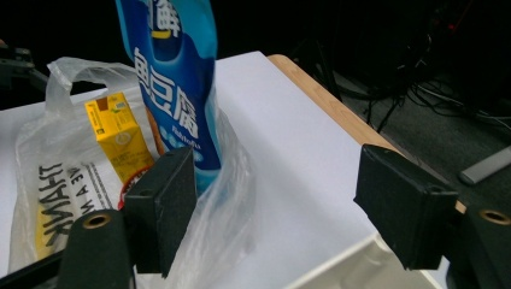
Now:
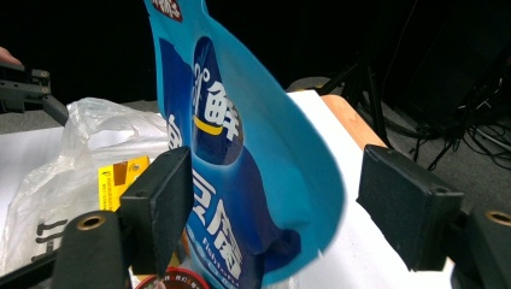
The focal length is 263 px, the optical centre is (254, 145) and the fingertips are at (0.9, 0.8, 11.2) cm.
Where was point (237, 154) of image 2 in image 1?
[181, 43]
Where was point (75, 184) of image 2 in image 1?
[63, 135]
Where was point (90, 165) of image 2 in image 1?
[74, 117]
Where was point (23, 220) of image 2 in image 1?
[26, 160]
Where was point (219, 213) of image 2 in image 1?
[179, 96]
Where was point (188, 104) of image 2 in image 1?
[148, 32]
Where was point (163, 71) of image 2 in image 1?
[123, 12]
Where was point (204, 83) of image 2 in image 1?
[154, 2]
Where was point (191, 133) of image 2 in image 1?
[153, 50]
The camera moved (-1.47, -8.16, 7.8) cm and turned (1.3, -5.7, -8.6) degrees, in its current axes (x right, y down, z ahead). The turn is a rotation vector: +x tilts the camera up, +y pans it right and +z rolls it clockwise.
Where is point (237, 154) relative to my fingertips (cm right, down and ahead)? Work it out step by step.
Same point in image 1: (181, 43)
Lens distortion: small
Corrected for the turn = (181, 43) rotated by (-1.3, 5.7, 8.6) degrees = (224, 44)
Parallax in y = 44 - 154 = -110 px
Pixels from centre = 44 - 145 = -101 px
Depth = (focal length * move down - pixels from centre * move ahead) / parallax = (263 * (-8.16) - (-101) * 7.8) / (-110) = (-2146.08 - (-787.8)) / (-110) = -1358.28 / (-110) = 12.3 cm
Right of the camera = (x - centre x) * depth / focal length = (237 - 254) * 12.3 / 263 = -0.8 cm
Down from the camera = (y - centre y) * depth / focal length = (154 - 145) * 12.3 / 263 = 0.4 cm
Offset = (right, down, depth) - fingertips = (-0.8, 0.4, 12.3) - (0.9, 0.8, 11.2) = (-1.7, -0.4, 1.1) cm
Between the fingers? maybe
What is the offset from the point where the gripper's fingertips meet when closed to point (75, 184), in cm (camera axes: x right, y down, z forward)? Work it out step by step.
Same point in image 1: (63, 135)
Lens distortion: small
Corrected for the turn = (63, 135) rotated by (-1.3, 5.7, 8.6) degrees = (103, 117)
Parallax in y = 117 - 184 = -67 px
Pixels from centre = 117 - 145 = -28 px
Depth = (focal length * move down - pixels from centre * move ahead) / parallax = (263 * (-8.16) - (-28) * 7.8) / (-67) = (-2146.08 - (-218.4)) / (-67) = -1927.68 / (-67) = 28.8 cm
Right of the camera: about -19.9 cm
Down from the camera: about 4.4 cm
Offset = (right, down, depth) - fingertips = (-19.9, 4.4, 28.8) - (0.9, 0.8, 11.2) = (-20.8, 3.6, 17.6) cm
Between the fingers? no
